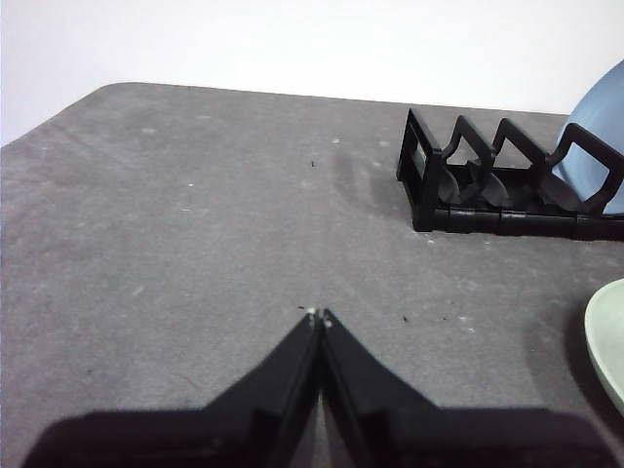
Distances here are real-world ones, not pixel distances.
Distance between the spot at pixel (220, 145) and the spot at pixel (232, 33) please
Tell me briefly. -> About 26.3 cm, straight-line.
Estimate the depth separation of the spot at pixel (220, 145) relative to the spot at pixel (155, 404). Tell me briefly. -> Roughly 29.7 cm.
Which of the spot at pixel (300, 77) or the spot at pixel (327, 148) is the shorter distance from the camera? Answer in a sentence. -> Pretty sure it's the spot at pixel (327, 148).
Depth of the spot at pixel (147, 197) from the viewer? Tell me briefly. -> Around 41.7 cm.
